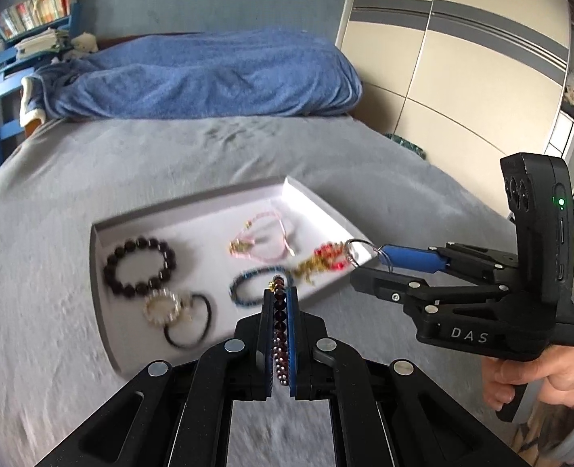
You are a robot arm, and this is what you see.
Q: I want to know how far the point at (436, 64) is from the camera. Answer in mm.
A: I'd say 997 millimetres.
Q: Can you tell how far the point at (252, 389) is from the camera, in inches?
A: Close to 2.6 inches.
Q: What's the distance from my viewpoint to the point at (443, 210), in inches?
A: Maybe 19.6 inches.
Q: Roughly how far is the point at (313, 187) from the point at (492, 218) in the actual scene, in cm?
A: approx 53.7 centimetres
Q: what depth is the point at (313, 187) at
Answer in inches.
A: 18.2 inches from the camera.
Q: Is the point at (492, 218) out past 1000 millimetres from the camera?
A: no
